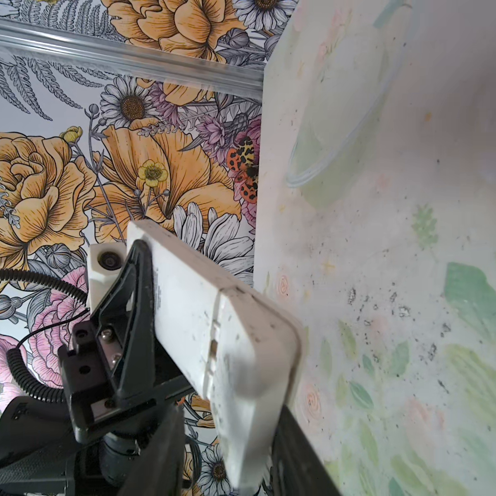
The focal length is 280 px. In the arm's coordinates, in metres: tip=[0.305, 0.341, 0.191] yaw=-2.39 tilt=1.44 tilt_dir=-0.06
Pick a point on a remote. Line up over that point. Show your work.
Remote: pixel (215, 335)
Where the gripper would land: (247, 420)
Error right in the image ≈ -0.011 m
Error up in the image ≈ 0.028 m
Image right, in the arm's axes = (cos(yaw), sin(yaw)) = (cos(-2.39), sin(-2.39)) = (-0.731, -0.683)
Image up, in the arm's axes = (-sin(yaw), cos(yaw)) = (0.683, -0.731)
Move = error right × image right + error up × image up = -0.011 × (-0.731, -0.683) + 0.028 × (0.683, -0.731) = (0.027, -0.013) m
Goal = tip + move = (0.305, 0.341) + (0.027, -0.013) = (0.332, 0.328) m
Length of the move = √(0.027² + (-0.013)²) = 0.030 m
Lined up before the move (within 0.02 m)? 0.030 ≥ 0.02, so no
